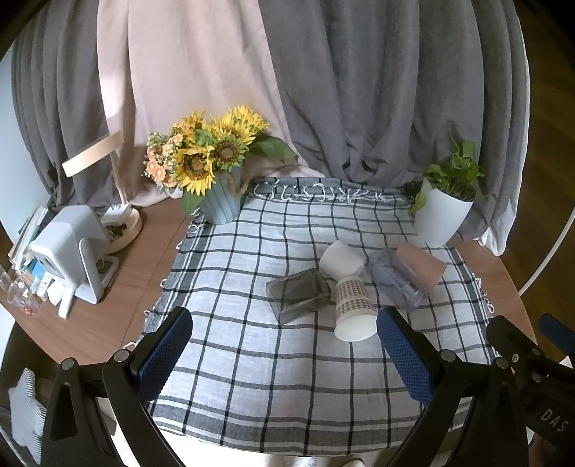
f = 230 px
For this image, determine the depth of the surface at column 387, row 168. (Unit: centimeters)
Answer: ~53.9 cm
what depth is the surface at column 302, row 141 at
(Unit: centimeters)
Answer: ~61.6 cm
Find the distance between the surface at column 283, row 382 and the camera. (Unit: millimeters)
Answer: ~282 mm
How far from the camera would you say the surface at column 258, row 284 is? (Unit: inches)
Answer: ~16.5 in
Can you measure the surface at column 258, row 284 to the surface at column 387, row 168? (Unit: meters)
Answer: ~0.436 m
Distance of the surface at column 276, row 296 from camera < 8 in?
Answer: No
